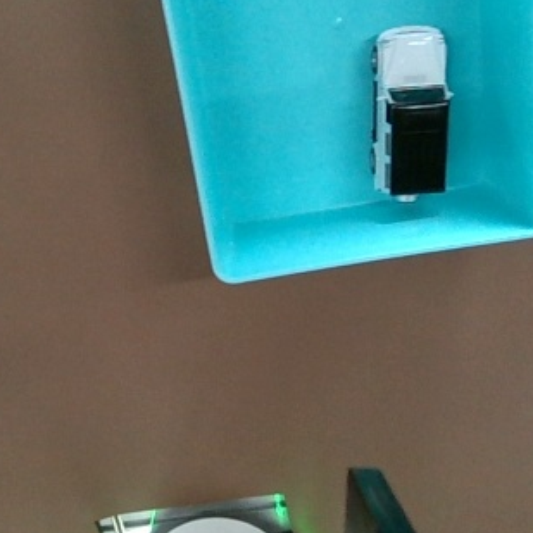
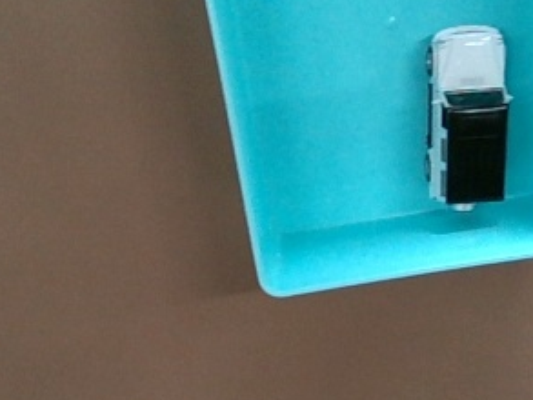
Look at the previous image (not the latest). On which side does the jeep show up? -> Right.
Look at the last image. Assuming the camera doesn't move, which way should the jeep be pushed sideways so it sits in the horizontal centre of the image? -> Left.
